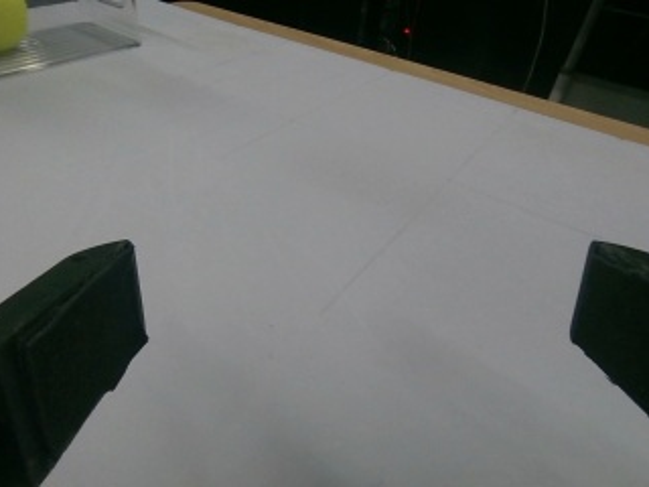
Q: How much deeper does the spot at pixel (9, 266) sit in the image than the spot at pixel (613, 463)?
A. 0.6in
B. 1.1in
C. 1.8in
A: C
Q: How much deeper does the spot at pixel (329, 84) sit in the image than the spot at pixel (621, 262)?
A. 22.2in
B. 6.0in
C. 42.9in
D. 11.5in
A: D
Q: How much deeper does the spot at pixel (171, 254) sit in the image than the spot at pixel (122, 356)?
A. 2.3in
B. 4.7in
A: B
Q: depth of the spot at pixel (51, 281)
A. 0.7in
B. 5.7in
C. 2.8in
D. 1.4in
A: C
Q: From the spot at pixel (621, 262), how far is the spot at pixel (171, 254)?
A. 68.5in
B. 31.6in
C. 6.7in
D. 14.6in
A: C
